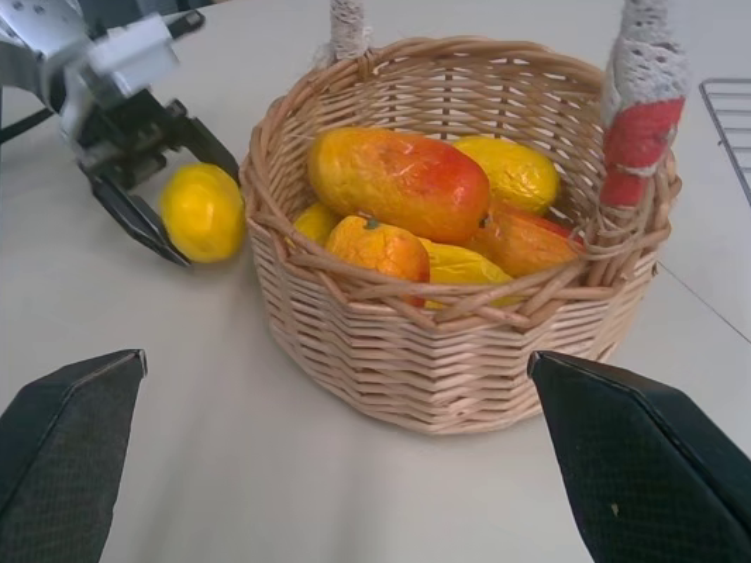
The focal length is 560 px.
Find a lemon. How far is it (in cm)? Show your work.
Location: (202, 207)
Edges: (197, 163), (208, 263)
Span in pixels = √((208 − 197)² + (263 − 163)²) = 101 px
Real span ≈ 5.5 cm
Distance from the camera = focal length × real span / span in pixels = 560 × 5.5 / 101 = 30.5 cm
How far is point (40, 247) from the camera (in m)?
0.402
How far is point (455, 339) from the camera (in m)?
0.212
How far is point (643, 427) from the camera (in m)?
0.070
